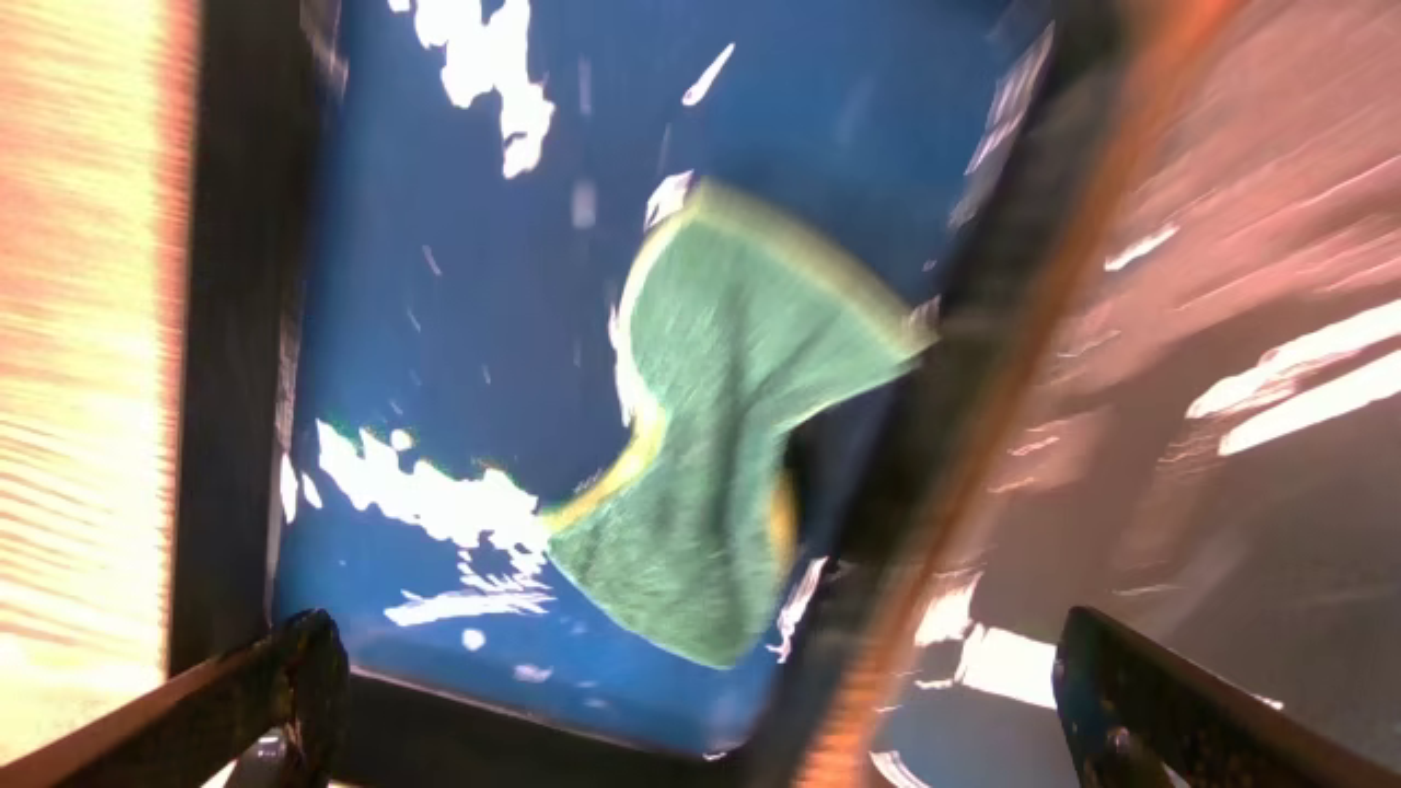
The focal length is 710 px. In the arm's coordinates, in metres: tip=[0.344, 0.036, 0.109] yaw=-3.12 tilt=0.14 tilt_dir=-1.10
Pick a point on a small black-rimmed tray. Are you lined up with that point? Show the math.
Small black-rimmed tray: pixel (438, 261)
Spot straight below the gripper: (719, 420)
Error right in the picture: about -0.080 m
Error up in the picture: about 0.033 m
Picture right, in the arm's axes = (cos(yaw), sin(yaw)) = (cos(-3.12), sin(-3.12)) = (-1.000, -0.022)
Picture up, in the arm's axes = (-sin(yaw), cos(yaw)) = (0.022, -1.000)
Move = error right * picture right + error up * picture up = -0.080 * (-1.000, -0.022) + 0.033 * (0.022, -1.000) = (0.081, -0.031) m
Target = tip + move = (0.344, 0.036) + (0.081, -0.031) = (0.425, 0.005) m
Distance to move = sqrt(0.081^2 + (-0.031)^2) = 0.087 m
Lined up (within 0.02 m)? 0.087 >= 0.02, so no
